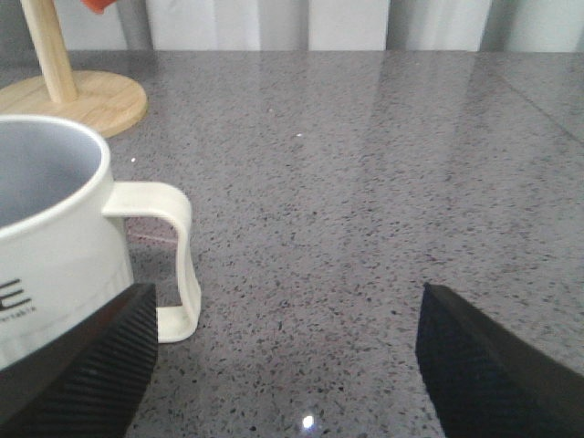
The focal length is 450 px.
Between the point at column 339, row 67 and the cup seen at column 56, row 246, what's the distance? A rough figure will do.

417 mm

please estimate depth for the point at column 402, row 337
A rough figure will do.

218 mm

